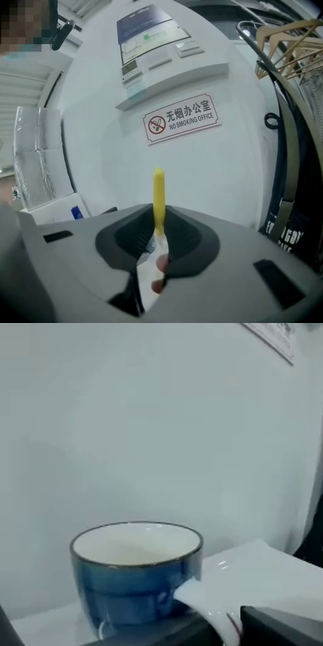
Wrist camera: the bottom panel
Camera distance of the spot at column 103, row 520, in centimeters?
The spot at column 103, row 520 sits about 20.0 cm away.
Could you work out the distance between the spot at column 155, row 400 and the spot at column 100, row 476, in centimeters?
Roughly 10.0 cm.
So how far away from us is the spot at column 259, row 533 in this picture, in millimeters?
Looks like 308 mm.
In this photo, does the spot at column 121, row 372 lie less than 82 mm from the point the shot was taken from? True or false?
False.
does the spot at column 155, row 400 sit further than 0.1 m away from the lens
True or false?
True.
